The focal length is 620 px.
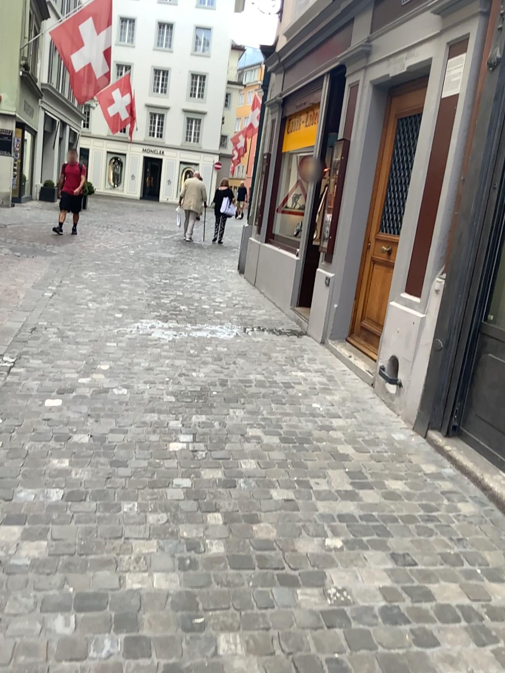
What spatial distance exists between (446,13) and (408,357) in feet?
7.13

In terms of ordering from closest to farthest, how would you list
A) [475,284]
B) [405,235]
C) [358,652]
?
[358,652]
[475,284]
[405,235]

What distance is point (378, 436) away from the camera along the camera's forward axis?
3.77 metres

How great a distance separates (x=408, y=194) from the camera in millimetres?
4153

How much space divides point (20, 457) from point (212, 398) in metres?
1.39

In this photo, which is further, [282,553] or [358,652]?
[282,553]

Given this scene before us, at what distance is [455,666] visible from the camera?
1.94 m

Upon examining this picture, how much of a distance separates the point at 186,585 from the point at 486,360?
209 cm

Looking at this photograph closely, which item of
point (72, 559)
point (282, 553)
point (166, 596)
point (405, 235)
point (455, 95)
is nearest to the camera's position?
point (166, 596)

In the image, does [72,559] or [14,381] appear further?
[14,381]

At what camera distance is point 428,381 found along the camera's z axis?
375cm

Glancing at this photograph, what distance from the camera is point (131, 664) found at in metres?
1.81

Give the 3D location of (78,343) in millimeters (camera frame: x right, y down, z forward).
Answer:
(-1385, 54, 4918)

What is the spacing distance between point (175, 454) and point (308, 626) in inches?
52.9

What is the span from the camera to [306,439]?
358cm

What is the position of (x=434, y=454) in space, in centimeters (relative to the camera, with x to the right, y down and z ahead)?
(104, 67, 356)

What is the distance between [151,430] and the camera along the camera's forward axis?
3470 mm

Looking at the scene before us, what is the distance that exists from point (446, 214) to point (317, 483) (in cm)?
178

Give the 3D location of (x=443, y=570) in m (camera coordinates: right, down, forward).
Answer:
(0.74, 0.91, 2.43)

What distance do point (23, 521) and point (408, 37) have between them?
13.6ft

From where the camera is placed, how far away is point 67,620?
6.38 feet

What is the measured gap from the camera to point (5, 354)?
446 cm
